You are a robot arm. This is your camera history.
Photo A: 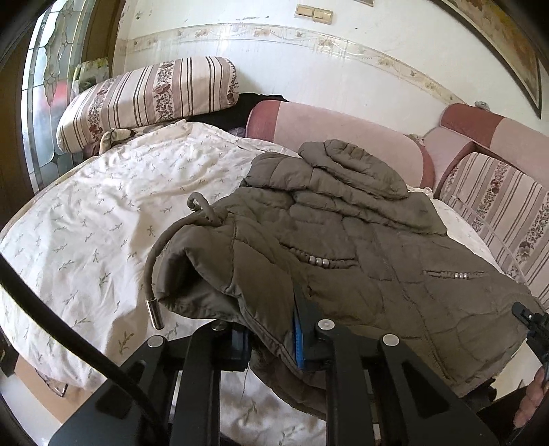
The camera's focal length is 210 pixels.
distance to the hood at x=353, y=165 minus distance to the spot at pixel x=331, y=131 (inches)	-8.9
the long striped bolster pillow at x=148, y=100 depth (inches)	21.0
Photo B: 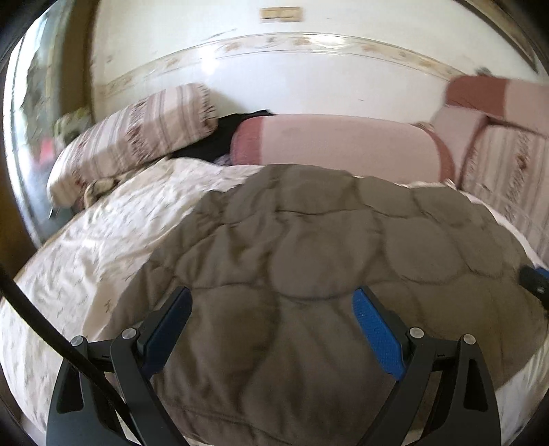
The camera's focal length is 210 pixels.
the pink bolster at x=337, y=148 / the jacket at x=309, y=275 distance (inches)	21.6
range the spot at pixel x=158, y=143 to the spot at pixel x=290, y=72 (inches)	23.7
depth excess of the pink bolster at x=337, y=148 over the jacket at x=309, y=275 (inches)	17.3
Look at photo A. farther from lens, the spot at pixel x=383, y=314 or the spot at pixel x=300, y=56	spot at pixel x=300, y=56
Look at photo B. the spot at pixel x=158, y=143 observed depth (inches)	23.0
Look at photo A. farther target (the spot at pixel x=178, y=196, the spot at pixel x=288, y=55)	spot at pixel x=288, y=55
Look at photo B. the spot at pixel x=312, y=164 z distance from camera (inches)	23.9
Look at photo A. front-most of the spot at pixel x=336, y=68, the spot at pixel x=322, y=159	spot at pixel x=322, y=159
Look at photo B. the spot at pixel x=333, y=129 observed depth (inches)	23.5
